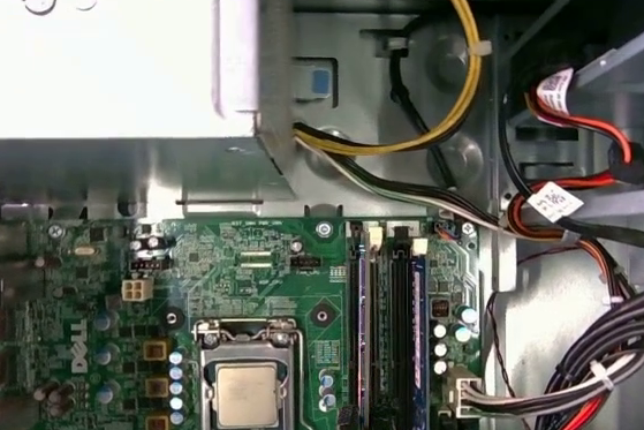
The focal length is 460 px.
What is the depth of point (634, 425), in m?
0.256
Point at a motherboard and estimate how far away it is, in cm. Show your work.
Position in the image: (181, 347)
Edges: (15, 370), (480, 363)
Span in the image = sqrt((480 - 15)**2 + (370 - 363)**2) = 465 px
Actual span ~ 23.3 cm
Distance = focal length * actual span / span in the image = 460 * 23.3 / 465 = 23.0 cm
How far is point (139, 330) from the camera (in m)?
0.226
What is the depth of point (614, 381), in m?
0.176
